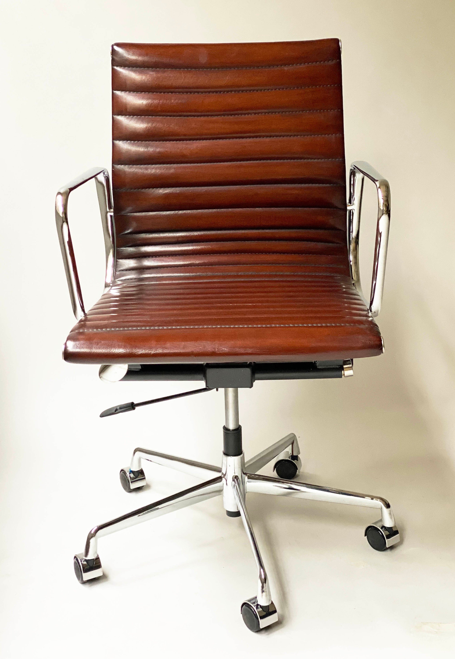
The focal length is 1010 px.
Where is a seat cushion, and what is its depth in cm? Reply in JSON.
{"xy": [224, 318], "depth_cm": 150.0}
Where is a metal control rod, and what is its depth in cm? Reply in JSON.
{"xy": [148, 402], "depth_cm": 178.5}
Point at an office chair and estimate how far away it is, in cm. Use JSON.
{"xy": [229, 256], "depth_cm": 182.5}
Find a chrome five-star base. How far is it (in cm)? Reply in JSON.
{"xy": [235, 502], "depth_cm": 175.8}
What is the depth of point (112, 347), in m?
1.461
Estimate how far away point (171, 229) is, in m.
1.835
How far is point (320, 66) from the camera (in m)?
1.815
